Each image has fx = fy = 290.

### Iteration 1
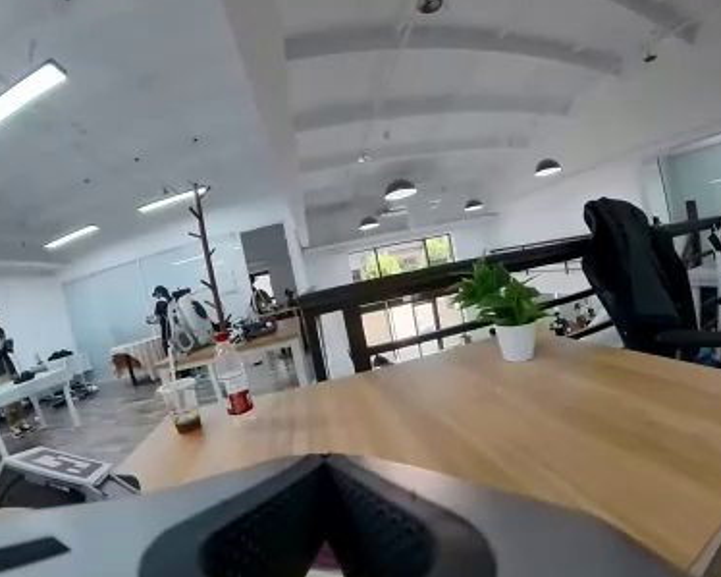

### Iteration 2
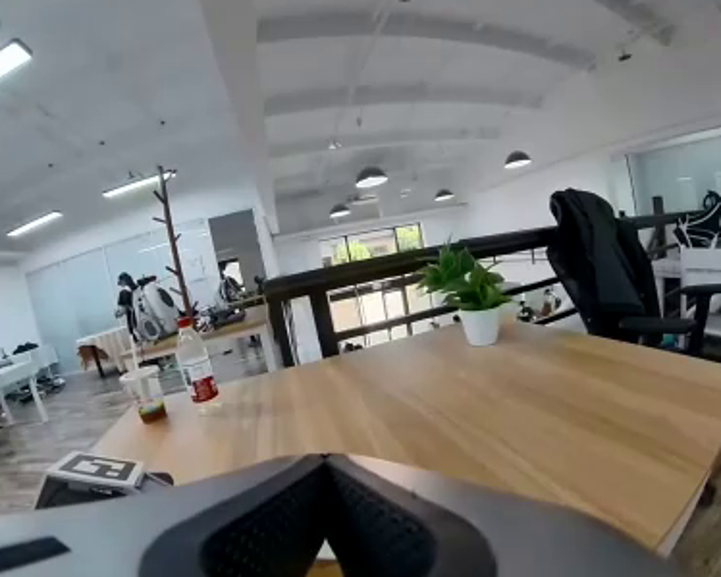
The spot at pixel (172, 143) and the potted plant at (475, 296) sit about 5.1 meters from each other.
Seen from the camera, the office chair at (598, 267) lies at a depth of 0.9 meters.
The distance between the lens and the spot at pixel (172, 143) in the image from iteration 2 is 3.9 meters.
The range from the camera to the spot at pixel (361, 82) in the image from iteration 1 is 3.4 meters.
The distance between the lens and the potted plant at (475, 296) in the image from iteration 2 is 0.7 meters.
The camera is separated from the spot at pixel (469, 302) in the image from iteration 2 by 0.7 meters.
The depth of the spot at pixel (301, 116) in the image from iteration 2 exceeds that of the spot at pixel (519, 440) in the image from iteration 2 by 3.7 meters.
